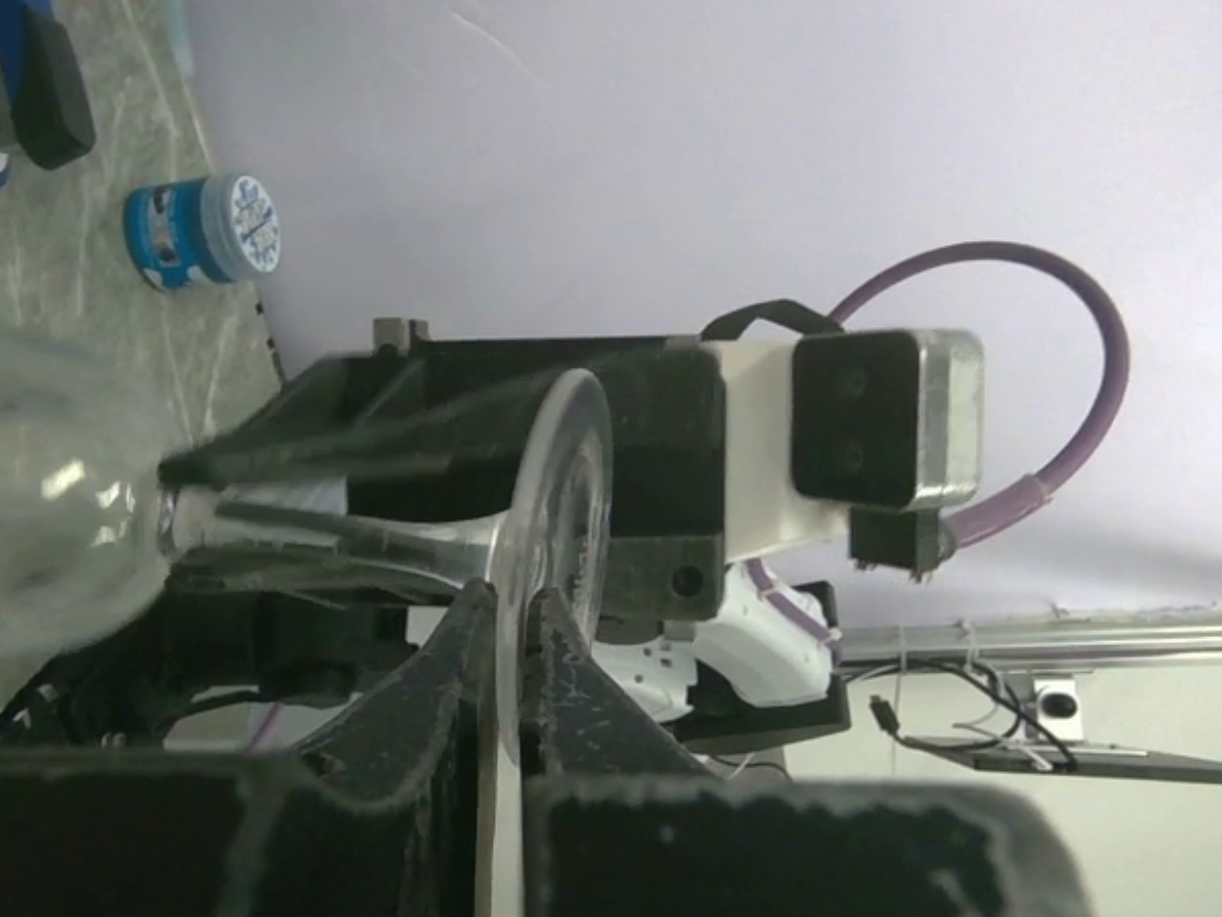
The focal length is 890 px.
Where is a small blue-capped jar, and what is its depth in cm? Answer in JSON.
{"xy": [199, 224], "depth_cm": 51.5}
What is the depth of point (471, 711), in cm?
9.0
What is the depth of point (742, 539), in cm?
23.3
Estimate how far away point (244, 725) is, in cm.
57.3
